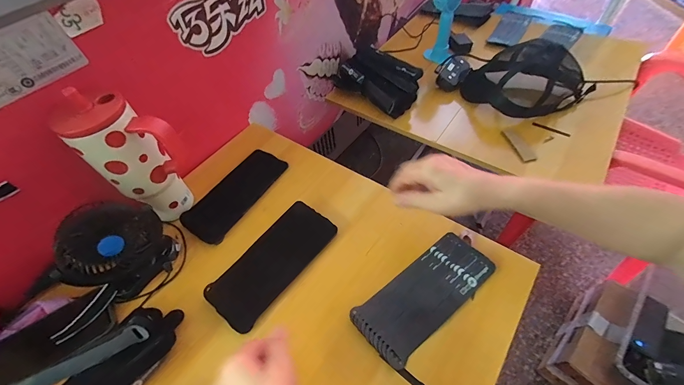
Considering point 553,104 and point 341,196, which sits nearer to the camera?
point 341,196

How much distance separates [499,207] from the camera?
33.8cm

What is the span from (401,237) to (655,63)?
93.0 cm

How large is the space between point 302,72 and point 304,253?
45.9 centimetres

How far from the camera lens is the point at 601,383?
67.3 centimetres

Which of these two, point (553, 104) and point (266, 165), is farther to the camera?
point (553, 104)

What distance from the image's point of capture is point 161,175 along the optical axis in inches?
17.98

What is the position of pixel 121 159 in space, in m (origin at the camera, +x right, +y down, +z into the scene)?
(-0.296, -0.044, 0.407)

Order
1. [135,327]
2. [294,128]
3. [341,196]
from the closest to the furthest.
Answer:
[135,327]
[341,196]
[294,128]

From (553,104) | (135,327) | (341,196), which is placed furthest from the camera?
(553,104)

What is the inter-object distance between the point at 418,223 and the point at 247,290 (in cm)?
27.8

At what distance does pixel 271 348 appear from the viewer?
1.021 ft

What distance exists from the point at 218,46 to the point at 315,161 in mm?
256

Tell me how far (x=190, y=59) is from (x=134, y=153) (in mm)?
293

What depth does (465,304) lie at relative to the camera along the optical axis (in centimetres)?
41.1

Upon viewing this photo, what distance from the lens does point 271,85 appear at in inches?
26.14

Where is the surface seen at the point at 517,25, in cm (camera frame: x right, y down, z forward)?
(54.1, -51.3, 93.5)

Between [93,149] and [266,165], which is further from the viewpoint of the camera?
[266,165]

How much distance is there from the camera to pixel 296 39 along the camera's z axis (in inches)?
26.02

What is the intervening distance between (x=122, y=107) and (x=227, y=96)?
0.283 m

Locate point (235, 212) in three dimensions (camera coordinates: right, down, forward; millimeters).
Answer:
(-184, 35, 525)

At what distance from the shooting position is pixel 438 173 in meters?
0.355

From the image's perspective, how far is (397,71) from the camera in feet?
2.370
